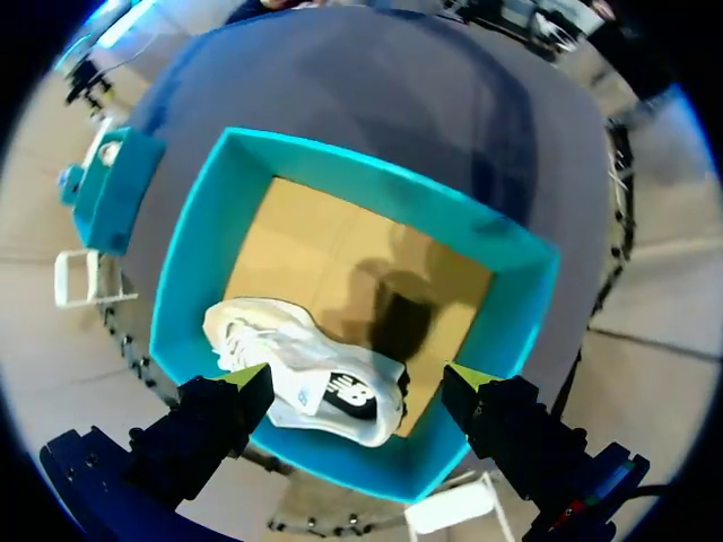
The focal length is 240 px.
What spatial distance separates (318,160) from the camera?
0.22m

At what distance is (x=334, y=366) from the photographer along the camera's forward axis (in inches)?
8.87

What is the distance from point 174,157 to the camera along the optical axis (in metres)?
0.39

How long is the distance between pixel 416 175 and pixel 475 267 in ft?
0.58

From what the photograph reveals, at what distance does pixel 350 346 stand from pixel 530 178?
1.255ft

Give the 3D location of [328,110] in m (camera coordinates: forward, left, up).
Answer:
(0.338, 0.053, 0.288)

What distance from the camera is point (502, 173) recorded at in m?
0.30

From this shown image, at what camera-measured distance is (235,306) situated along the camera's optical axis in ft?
0.92

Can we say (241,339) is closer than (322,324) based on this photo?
Yes

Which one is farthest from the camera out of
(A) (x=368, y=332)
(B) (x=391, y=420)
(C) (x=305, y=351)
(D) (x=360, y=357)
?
(A) (x=368, y=332)

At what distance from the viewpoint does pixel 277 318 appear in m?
0.28

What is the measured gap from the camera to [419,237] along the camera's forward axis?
30.9 cm

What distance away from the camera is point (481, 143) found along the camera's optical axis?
30.3 cm

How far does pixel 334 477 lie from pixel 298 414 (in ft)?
0.26

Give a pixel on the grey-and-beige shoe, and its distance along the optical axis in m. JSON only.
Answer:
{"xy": [299, 361], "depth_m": 0.219}

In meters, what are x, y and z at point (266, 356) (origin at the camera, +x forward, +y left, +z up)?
(0.226, 0.097, -0.083)

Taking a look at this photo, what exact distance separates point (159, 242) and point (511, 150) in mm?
699
